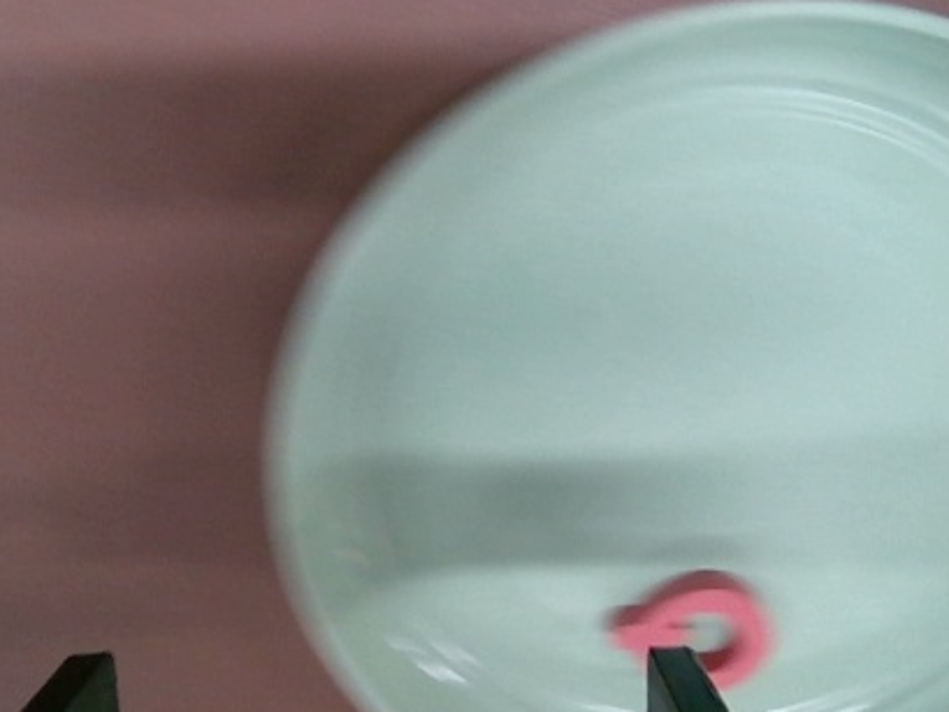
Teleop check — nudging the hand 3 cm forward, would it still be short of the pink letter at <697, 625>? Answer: yes
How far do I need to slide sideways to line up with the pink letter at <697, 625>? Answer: right 7.4 cm
